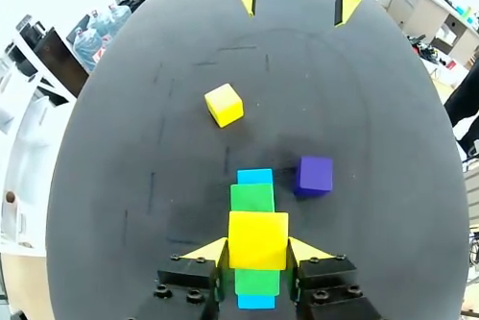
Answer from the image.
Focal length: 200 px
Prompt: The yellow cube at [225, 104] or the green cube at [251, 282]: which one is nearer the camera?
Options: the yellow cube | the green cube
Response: the green cube

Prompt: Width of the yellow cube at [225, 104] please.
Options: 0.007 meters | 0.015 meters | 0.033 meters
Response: 0.033 meters

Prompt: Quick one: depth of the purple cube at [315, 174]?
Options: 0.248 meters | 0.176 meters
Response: 0.176 meters

